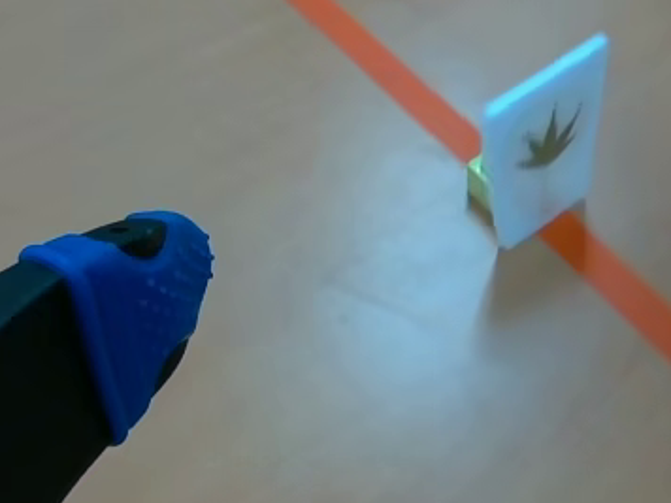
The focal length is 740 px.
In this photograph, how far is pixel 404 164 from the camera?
34.7 cm

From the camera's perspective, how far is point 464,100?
0.36 m

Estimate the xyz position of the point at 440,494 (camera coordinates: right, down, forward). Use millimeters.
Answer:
(38, 88, 271)

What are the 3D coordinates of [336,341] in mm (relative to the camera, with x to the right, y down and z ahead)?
(1, 36, 307)

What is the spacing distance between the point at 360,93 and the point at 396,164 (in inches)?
1.93

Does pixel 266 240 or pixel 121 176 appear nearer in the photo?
pixel 266 240

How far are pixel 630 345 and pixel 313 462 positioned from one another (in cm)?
13.2

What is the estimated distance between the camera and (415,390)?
0.29 m

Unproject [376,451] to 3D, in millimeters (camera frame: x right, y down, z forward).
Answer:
(16, 75, 282)

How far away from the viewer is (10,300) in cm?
8.3

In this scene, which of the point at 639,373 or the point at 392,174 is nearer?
the point at 639,373

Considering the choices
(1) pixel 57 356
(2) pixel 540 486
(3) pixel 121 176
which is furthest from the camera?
(3) pixel 121 176

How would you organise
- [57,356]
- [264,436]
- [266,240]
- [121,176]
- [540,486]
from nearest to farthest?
1. [57,356]
2. [540,486]
3. [264,436]
4. [266,240]
5. [121,176]

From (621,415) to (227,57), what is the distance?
0.26m

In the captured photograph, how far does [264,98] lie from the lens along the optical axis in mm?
378

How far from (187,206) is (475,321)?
0.466ft

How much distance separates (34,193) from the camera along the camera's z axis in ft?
1.20

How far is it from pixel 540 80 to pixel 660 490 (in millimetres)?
155

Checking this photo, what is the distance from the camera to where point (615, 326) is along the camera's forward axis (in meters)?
0.29

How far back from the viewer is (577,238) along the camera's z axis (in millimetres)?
316

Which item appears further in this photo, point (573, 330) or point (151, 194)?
point (151, 194)

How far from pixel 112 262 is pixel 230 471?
0.691 ft

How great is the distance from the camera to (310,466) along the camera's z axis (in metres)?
0.28
